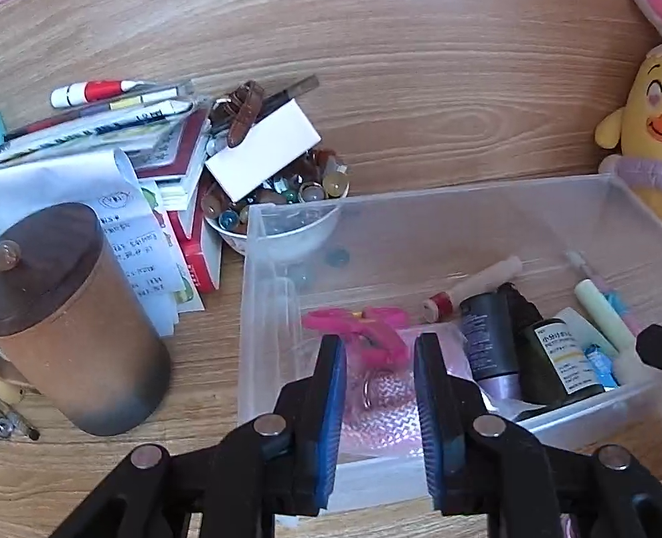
> Of the two, point x=364, y=278 and point x=367, y=150, which is closest to the camera?
point x=364, y=278
> Guess how far point x=303, y=148 is from the lens. Give it in m.
0.259m
> depth from camera for point x=365, y=78
Give it in m.
0.304m
